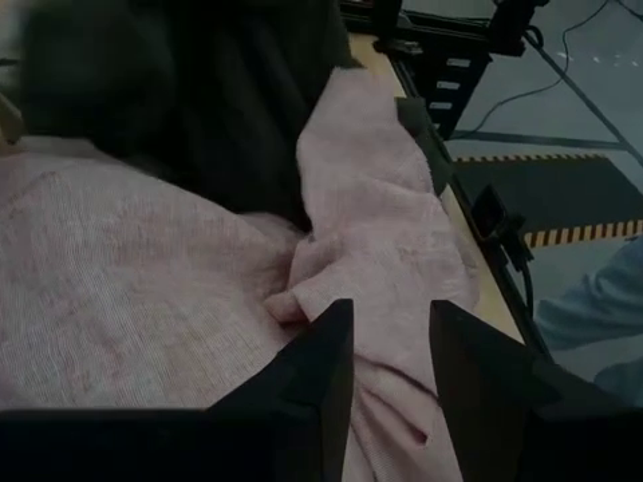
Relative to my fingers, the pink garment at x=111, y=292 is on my left.
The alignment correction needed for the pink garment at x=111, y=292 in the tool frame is 0.132 meters left and 0.041 meters down.
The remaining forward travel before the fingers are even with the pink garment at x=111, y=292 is 0.098 meters.
